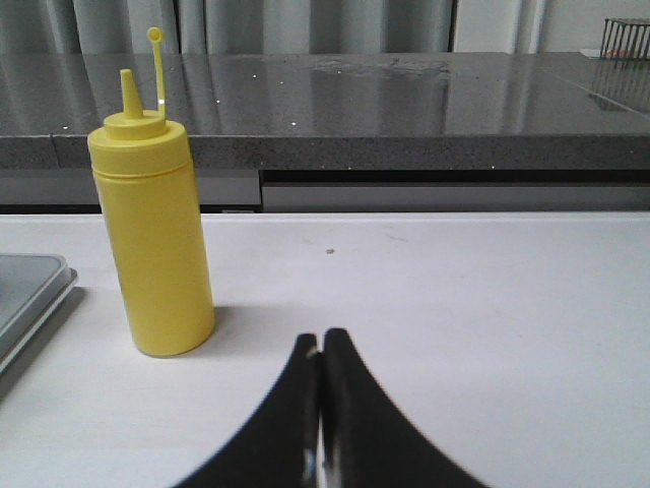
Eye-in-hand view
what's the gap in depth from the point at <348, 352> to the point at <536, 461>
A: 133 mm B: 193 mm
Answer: B
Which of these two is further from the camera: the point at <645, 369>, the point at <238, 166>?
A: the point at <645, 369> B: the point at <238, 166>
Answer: B
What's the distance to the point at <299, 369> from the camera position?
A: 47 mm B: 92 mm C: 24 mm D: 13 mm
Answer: B
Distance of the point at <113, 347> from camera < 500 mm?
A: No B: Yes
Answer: B
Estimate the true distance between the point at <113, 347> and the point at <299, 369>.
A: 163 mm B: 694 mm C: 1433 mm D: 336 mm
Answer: D
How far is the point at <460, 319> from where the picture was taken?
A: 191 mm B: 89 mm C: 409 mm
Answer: C
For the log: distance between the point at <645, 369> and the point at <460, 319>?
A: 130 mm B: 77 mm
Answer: A
